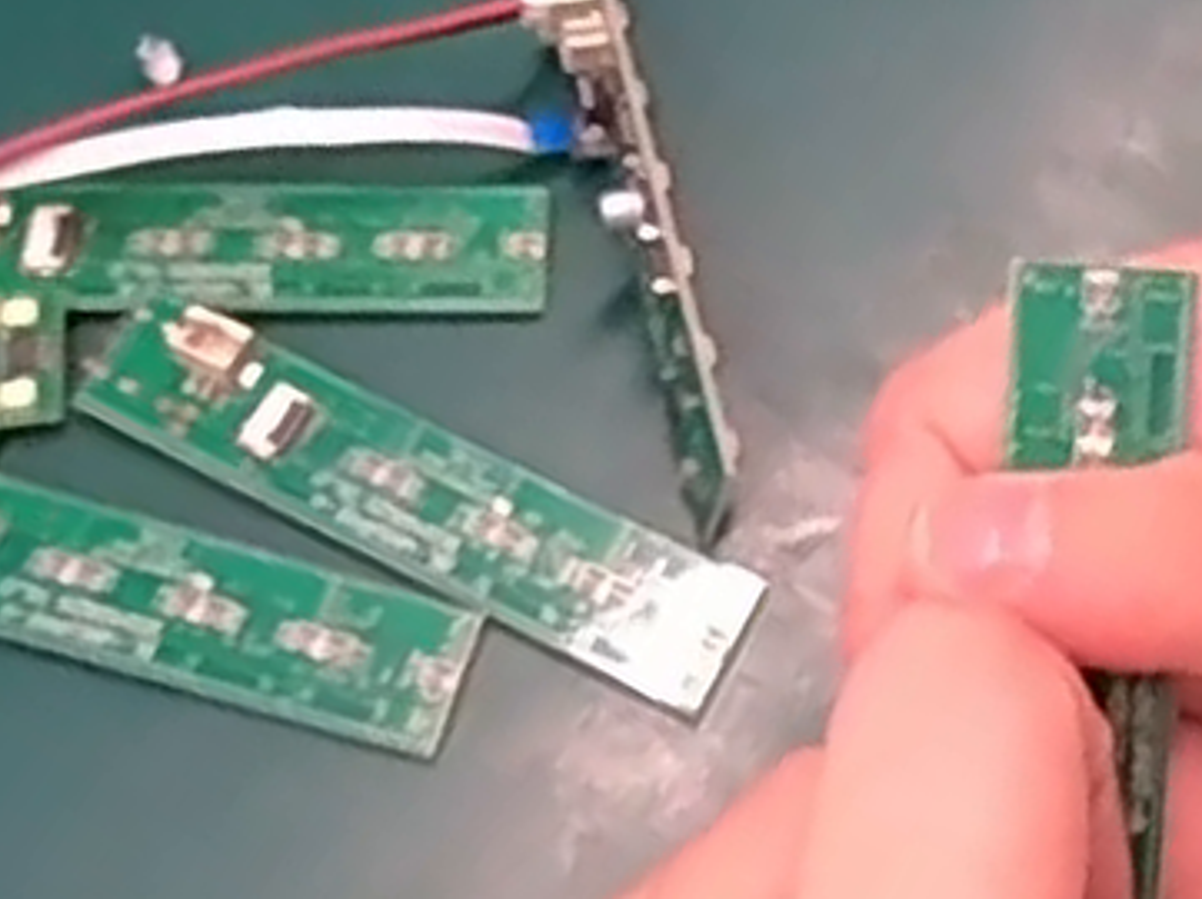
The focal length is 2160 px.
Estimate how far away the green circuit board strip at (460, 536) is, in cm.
25.3
